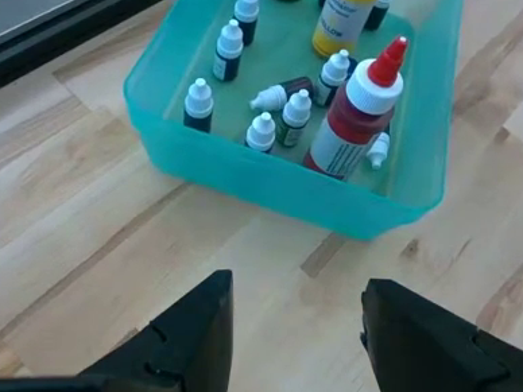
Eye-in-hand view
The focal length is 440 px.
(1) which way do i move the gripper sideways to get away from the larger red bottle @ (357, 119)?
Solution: left
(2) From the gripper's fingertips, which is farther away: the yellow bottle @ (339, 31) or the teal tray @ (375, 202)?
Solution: yellow bottle
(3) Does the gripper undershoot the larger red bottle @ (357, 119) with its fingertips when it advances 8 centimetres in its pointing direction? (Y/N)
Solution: Y
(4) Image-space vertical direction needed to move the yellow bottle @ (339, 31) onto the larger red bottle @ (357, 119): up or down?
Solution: down
